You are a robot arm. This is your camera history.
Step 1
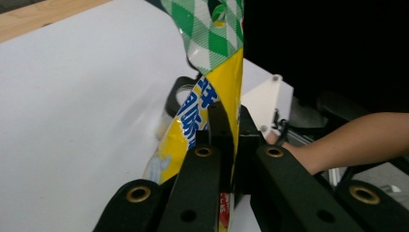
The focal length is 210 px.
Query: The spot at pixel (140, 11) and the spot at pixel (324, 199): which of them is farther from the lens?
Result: The spot at pixel (140, 11).
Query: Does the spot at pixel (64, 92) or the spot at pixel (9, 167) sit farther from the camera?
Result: The spot at pixel (64, 92).
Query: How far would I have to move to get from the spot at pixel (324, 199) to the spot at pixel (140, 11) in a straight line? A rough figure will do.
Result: 58cm.
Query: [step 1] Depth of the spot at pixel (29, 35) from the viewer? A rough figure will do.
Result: 36cm.
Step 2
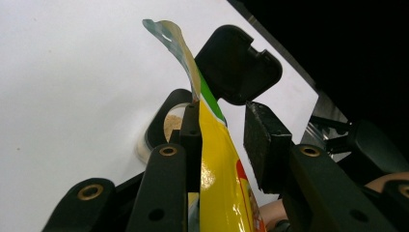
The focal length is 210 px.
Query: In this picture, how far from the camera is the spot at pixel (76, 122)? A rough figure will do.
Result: 24cm.
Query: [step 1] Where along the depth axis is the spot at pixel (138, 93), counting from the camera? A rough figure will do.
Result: 37cm.
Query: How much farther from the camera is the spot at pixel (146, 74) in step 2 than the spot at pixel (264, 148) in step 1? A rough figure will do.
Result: 22cm.
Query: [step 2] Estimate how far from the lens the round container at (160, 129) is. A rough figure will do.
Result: 20cm.
